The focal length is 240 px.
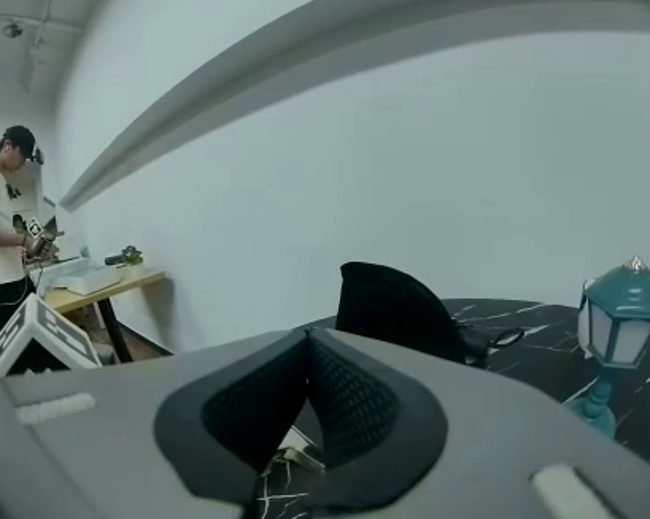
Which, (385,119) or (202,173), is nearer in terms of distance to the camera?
(385,119)

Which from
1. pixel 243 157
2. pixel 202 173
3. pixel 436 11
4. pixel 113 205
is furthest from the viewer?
pixel 113 205

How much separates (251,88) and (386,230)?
64.0cm

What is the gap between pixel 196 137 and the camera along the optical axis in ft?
2.662

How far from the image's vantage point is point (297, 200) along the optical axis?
0.711m

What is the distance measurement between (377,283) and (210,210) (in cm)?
76.5

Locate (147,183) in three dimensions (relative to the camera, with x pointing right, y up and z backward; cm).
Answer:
(-96.5, 38.0, -105.4)

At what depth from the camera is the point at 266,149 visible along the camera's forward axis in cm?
70.1

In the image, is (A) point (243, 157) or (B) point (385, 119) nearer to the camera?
(B) point (385, 119)

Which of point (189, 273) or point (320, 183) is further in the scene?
point (189, 273)

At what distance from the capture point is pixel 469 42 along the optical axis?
38.5 cm

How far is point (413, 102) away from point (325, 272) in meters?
0.538

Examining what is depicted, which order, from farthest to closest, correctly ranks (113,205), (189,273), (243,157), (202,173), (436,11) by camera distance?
(113,205)
(189,273)
(202,173)
(243,157)
(436,11)

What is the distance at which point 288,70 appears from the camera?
58.2cm

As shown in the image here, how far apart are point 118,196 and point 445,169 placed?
1868mm

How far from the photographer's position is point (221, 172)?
80.6 centimetres

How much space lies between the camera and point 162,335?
4.772 ft

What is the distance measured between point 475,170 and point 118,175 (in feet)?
6.277

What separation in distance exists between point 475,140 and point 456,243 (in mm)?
254

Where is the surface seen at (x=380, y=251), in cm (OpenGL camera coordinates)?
(15.2, 2.0, -65.7)

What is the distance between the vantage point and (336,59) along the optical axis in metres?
0.521

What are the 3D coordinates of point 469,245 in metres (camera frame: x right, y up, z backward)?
(0.358, 0.025, -0.556)

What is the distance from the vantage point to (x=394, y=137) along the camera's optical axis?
543mm
